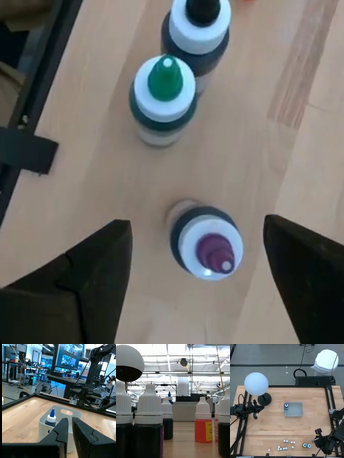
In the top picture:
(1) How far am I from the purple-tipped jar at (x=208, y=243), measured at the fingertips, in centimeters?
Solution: 1.8 cm
